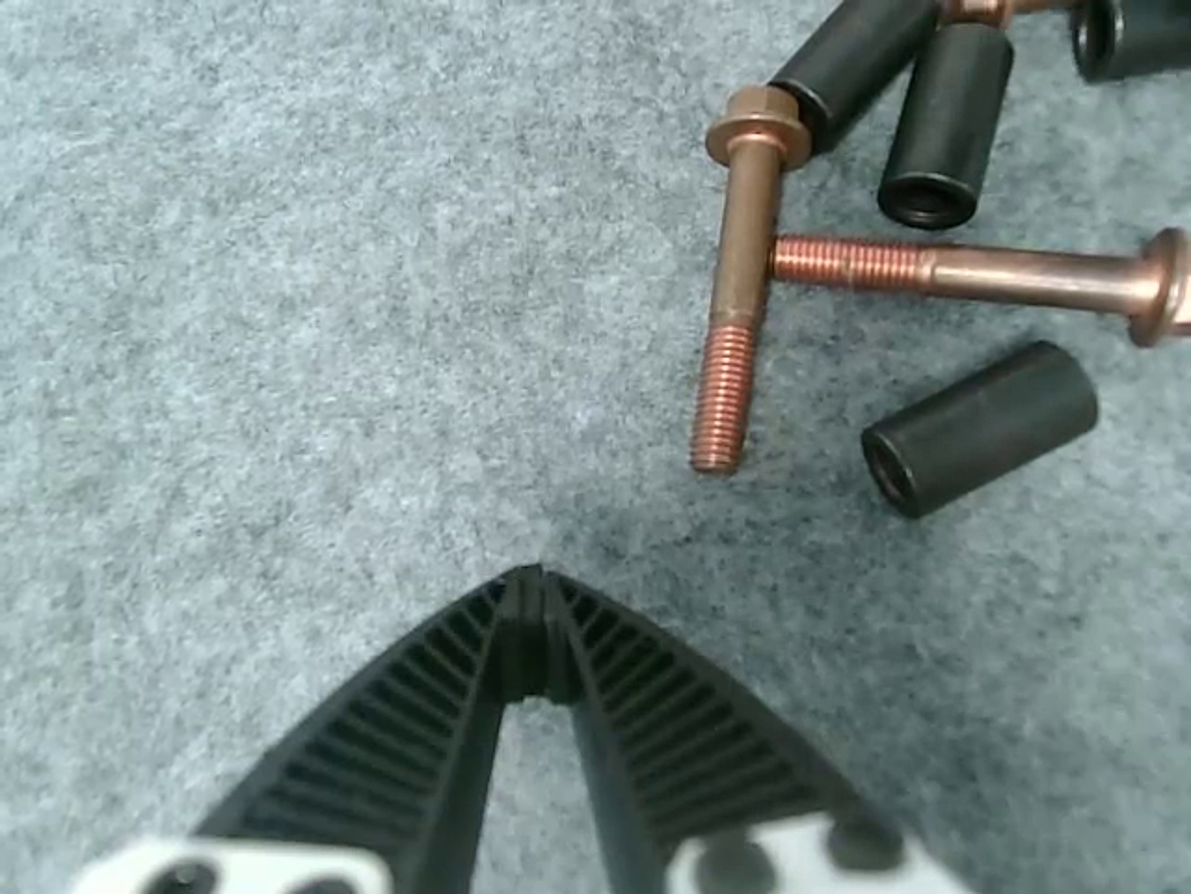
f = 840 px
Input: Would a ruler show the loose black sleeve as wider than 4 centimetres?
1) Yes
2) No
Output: 2
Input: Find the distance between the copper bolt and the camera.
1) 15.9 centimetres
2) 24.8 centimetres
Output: 1
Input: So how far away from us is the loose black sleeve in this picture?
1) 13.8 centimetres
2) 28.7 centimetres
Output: 1
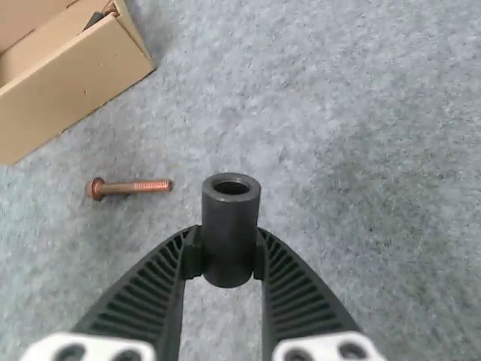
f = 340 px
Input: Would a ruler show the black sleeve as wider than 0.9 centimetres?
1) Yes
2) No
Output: 1
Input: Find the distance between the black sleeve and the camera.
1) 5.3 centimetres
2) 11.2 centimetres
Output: 2
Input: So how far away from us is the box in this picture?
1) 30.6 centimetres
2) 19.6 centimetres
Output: 1
